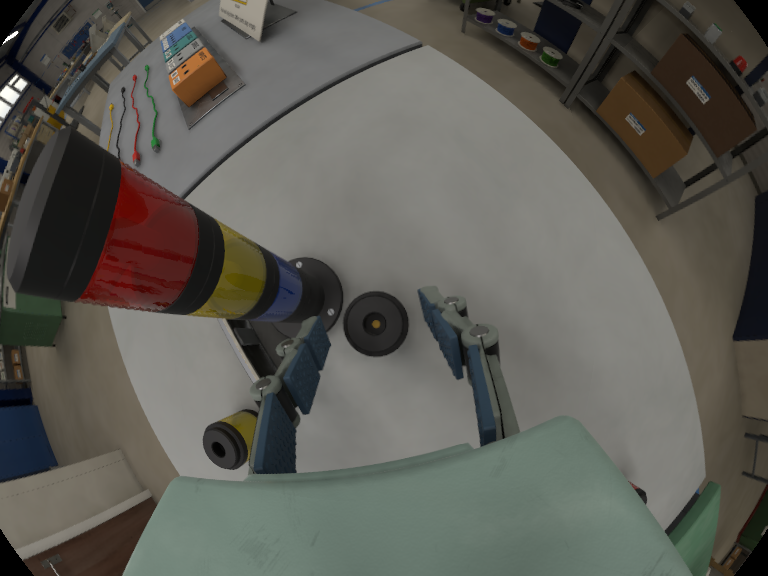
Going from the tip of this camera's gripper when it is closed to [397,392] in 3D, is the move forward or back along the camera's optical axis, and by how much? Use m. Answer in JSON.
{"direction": "forward", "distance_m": 0.081}

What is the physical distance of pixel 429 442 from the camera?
9.43 inches

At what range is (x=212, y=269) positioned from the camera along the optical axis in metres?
0.096

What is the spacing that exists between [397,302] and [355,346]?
46mm

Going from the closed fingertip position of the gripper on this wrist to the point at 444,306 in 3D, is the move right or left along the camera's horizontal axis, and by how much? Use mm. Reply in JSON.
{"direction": "right", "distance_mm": 39}

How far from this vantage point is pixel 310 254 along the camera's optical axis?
275mm

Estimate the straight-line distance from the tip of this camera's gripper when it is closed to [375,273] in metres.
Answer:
0.107

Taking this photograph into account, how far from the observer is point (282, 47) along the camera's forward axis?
1.123 feet

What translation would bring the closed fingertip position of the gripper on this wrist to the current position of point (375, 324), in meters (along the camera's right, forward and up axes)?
(0.000, 0.039, -0.001)

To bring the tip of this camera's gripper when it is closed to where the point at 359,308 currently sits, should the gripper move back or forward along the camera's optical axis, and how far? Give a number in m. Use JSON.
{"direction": "forward", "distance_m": 0.030}

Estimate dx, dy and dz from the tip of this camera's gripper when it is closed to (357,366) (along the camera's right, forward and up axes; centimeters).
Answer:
(-1.9, 8.8, -4.9)

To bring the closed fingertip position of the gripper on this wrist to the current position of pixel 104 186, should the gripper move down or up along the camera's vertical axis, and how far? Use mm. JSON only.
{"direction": "up", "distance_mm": 53}

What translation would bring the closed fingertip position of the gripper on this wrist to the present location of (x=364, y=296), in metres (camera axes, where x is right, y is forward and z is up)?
(-0.008, 0.038, 0.020)

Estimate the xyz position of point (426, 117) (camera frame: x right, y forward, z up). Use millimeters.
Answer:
(53, 291, 212)

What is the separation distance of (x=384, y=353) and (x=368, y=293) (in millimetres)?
47

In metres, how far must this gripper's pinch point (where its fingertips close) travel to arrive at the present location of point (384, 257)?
0.116

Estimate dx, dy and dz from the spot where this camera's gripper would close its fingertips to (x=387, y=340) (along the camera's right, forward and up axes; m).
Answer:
(0.009, 0.025, -0.011)

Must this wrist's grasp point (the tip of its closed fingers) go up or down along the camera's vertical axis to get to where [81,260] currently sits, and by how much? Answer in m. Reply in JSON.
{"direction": "up", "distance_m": 0.034}

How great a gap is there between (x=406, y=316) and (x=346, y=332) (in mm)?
47

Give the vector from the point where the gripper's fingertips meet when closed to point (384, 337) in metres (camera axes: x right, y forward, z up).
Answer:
(0.007, 0.026, -0.009)
